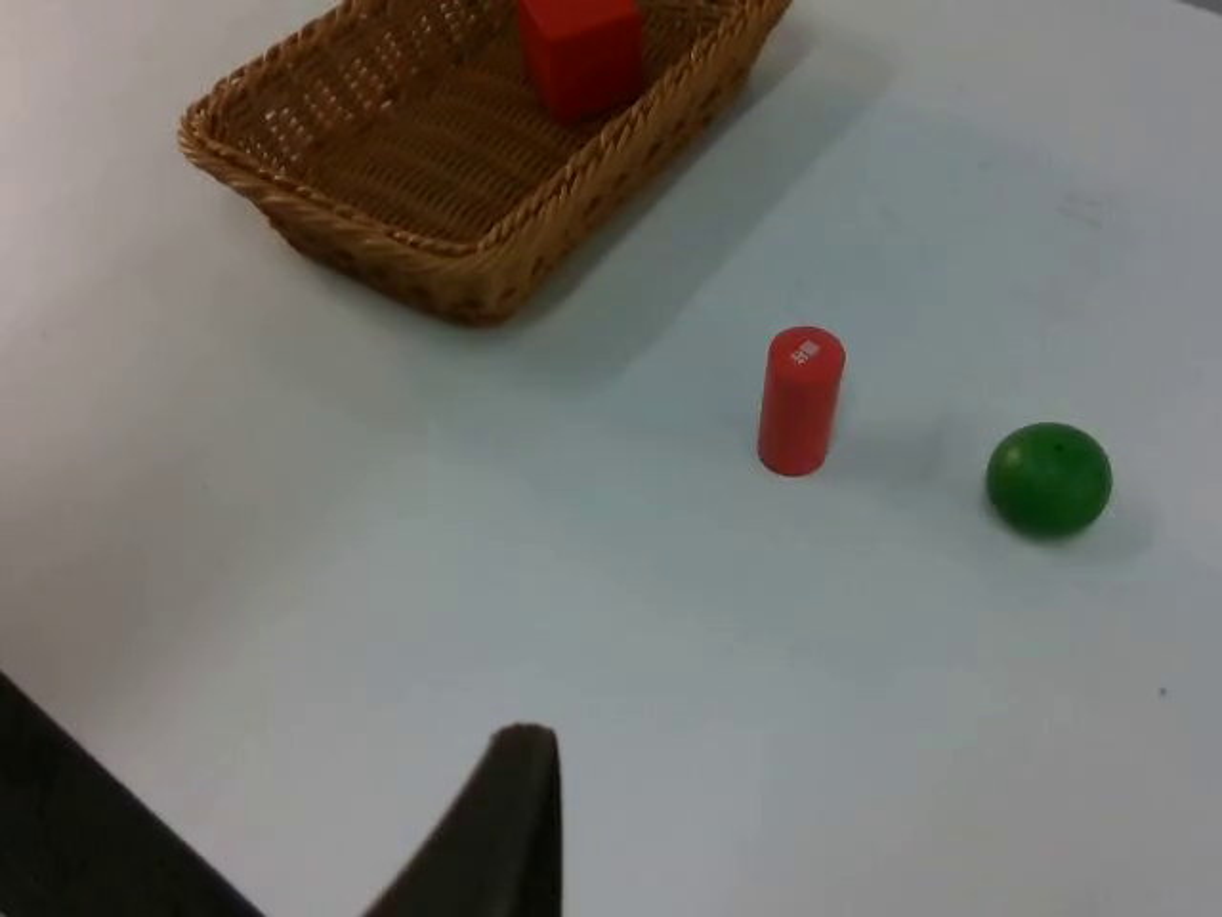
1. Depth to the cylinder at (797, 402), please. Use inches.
That's 17.1 inches.
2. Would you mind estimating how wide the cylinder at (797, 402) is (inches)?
Just about 1.1 inches.
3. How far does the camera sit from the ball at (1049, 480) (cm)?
Depth: 42.3 centimeters.
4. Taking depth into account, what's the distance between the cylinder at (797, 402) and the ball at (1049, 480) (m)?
It's about 0.094 meters.
